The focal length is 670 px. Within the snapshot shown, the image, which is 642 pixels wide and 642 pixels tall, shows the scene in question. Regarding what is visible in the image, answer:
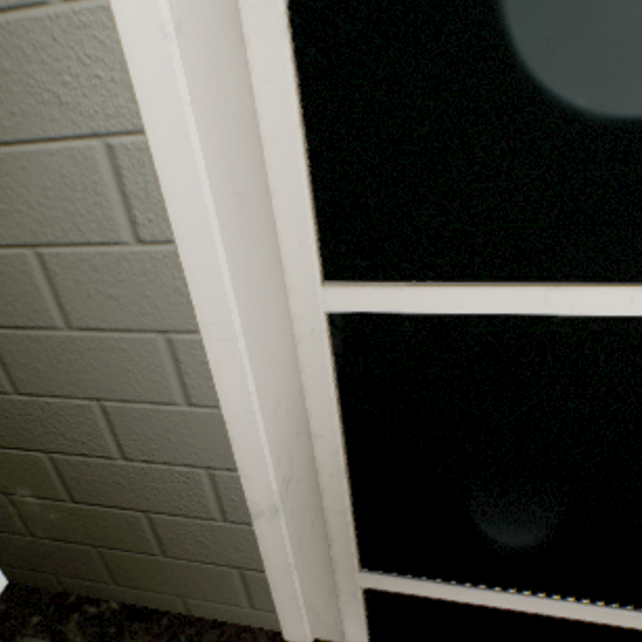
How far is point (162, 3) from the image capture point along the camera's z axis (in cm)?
86

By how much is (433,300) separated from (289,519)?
0.55 meters

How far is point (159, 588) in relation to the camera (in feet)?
5.42

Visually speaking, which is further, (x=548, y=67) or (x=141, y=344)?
(x=141, y=344)

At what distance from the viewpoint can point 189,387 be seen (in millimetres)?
1227

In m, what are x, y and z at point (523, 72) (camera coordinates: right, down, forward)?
(0.27, -0.33, 1.01)

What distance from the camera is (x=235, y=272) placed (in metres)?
1.07

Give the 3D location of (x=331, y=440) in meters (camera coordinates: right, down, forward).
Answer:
(0.02, 0.27, 1.43)

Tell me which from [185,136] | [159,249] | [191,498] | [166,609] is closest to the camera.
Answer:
[185,136]

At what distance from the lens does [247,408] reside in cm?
119

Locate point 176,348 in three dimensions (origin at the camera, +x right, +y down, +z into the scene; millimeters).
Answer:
(-262, 54, 1181)

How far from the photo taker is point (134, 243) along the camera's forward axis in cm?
108

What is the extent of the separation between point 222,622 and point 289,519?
52 cm

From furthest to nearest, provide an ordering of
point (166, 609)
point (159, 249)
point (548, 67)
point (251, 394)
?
1. point (166, 609)
2. point (251, 394)
3. point (159, 249)
4. point (548, 67)

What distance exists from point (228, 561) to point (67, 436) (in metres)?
0.48

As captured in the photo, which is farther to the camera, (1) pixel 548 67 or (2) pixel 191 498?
(2) pixel 191 498

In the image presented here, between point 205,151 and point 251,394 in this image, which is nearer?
point 205,151

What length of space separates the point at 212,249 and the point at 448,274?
418 mm

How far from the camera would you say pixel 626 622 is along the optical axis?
1533 mm

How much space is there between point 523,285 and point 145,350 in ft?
2.17

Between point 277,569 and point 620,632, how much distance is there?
2.82ft

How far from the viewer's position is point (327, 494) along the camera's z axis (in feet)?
5.02

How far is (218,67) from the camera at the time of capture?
984mm
